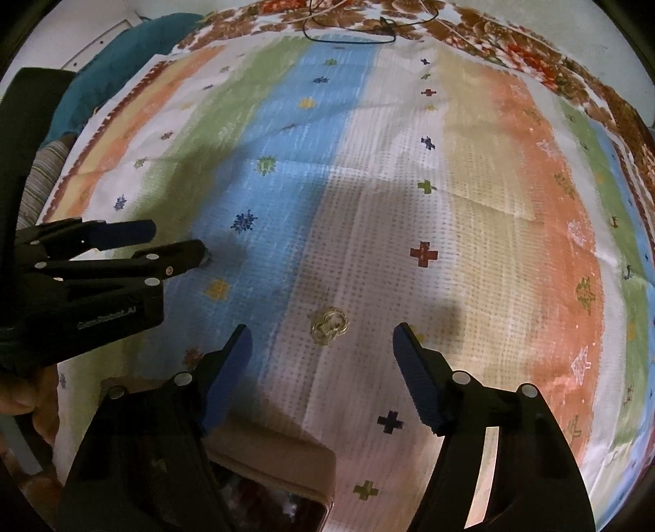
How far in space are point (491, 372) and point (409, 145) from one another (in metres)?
0.198

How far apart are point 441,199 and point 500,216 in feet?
0.185

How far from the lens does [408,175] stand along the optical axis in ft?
0.627

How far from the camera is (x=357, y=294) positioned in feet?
0.535

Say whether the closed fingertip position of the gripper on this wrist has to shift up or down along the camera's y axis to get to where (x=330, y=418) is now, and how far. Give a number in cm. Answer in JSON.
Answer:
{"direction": "down", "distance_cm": 5.8}

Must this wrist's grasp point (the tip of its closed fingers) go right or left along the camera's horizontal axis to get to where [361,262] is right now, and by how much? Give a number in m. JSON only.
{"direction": "right", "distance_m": 0.022}

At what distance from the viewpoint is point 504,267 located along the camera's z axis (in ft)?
0.520

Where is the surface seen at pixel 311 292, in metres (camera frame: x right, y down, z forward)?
(-0.010, 0.017, 0.167)

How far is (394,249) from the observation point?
0.171 meters

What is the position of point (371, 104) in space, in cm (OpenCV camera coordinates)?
(4.9, -18.1, 23.4)

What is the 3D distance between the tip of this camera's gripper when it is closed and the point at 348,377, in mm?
37

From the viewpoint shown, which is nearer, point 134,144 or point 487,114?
point 487,114

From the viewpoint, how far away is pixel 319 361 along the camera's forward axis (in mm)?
150

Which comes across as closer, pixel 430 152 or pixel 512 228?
pixel 512 228

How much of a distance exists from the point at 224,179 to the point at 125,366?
19.2 cm

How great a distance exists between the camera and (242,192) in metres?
0.203

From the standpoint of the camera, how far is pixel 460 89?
9.63 inches

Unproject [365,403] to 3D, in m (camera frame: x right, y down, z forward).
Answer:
(0.024, 0.083, 0.138)

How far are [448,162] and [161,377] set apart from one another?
0.988ft

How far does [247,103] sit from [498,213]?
30.3 cm

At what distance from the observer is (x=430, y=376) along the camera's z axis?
3.07 inches

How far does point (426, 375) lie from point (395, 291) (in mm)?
85

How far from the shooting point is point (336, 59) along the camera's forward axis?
28.4cm

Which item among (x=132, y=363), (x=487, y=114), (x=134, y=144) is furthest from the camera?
(x=134, y=144)

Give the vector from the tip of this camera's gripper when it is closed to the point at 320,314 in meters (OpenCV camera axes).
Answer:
(-0.005, -0.006, 0.031)

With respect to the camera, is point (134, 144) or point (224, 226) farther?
point (134, 144)

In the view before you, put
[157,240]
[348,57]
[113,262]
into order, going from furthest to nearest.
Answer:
[348,57], [157,240], [113,262]
